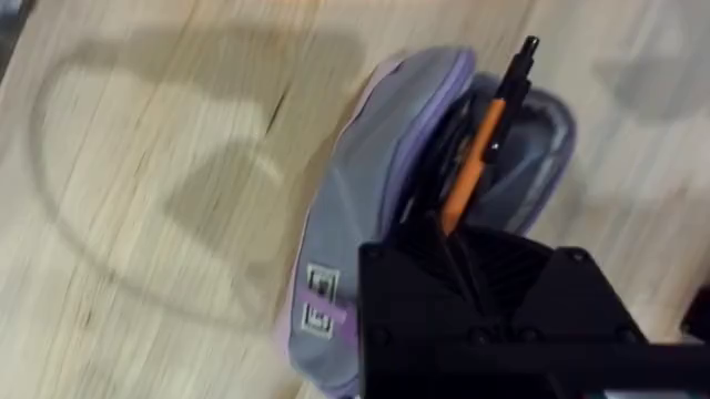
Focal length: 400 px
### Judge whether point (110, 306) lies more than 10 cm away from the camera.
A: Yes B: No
A

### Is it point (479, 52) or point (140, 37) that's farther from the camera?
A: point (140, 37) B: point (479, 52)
B

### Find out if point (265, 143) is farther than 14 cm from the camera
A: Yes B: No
A

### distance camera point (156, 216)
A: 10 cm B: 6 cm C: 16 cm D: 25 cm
D

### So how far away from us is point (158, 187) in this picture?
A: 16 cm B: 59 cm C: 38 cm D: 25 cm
D

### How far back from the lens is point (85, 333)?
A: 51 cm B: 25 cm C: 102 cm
B

